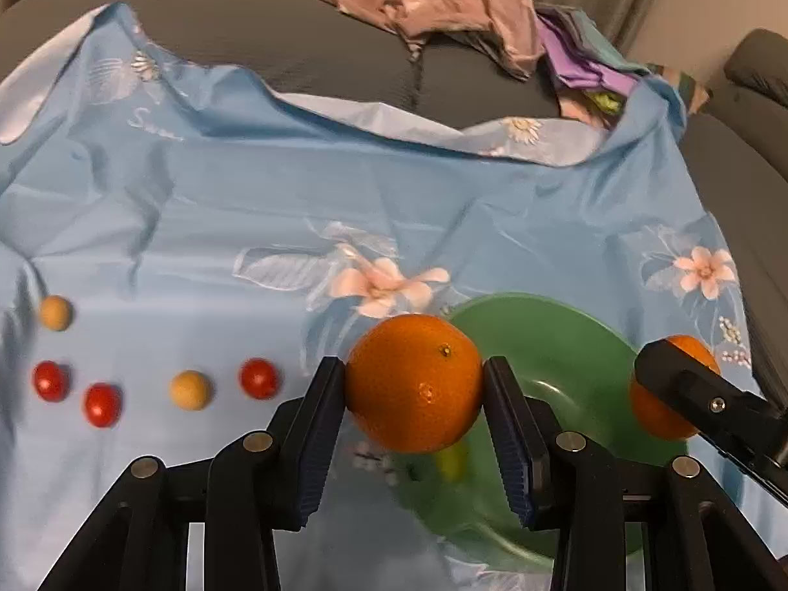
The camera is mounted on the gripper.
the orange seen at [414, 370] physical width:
38 mm
